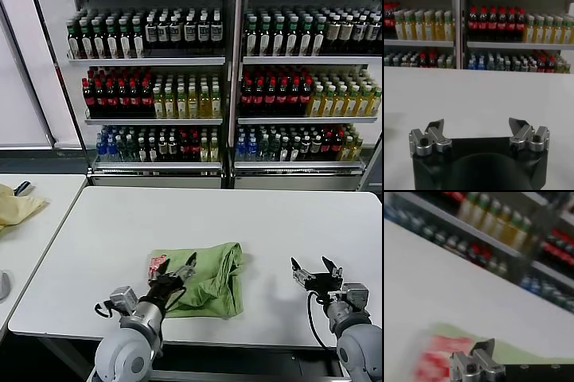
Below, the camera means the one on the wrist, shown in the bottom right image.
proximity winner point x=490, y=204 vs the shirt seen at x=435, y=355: The shirt seen at x=435, y=355.
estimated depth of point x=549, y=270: 138.5 centimeters.
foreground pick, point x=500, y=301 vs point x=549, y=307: Point x=500, y=301.
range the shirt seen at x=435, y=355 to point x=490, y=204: 122.3 centimeters.
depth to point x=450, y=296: 39.6 centimeters.
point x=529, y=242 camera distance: 131.0 centimeters.
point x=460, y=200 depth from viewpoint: 131.6 centimeters.
